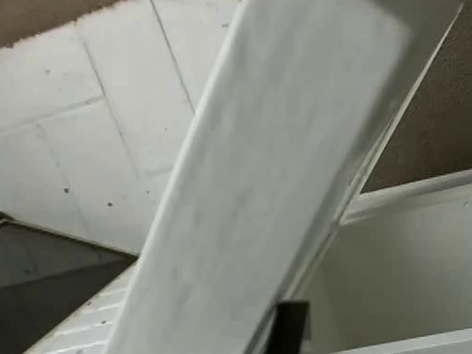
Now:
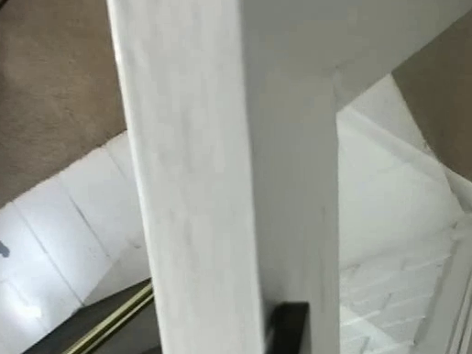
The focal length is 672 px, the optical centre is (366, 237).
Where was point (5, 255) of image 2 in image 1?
out of view
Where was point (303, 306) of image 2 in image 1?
on the gripper
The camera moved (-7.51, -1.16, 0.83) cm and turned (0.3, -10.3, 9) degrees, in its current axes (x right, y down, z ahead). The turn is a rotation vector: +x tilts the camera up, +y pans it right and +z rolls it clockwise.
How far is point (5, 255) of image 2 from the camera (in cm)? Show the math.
Same point in image 1: out of view, so can't triangulate
Depth ≈ 178.9 cm
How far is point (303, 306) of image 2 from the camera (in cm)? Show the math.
Same point in image 1: it moves with the camera, so can't triangulate
Depth ≈ 15.3 cm
